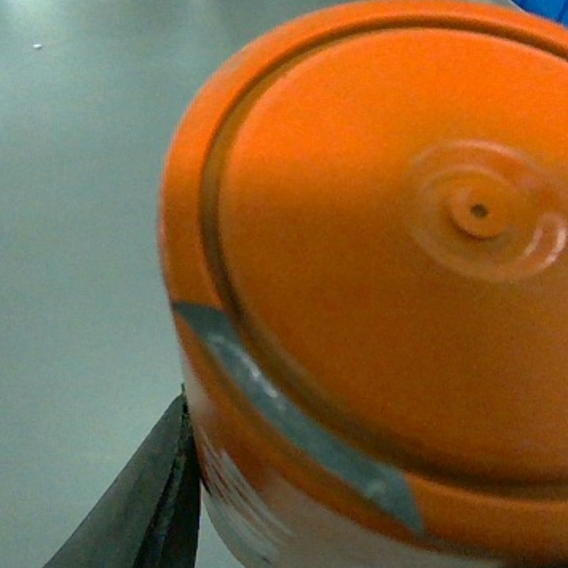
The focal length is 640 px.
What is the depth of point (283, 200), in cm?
7.5
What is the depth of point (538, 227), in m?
0.07
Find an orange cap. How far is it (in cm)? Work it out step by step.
Location: (441, 205)
Edges: (375, 456), (562, 28)
Size in pixels = √((562 − 375)² + (456 − 28)²) = 467 px
Physical size ≈ 5.3 cm
Distance from the camera = focal length × physical size ÷ size in pixels = 640 × 5.3 ÷ 467 = 7.3 cm
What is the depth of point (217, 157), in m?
0.07
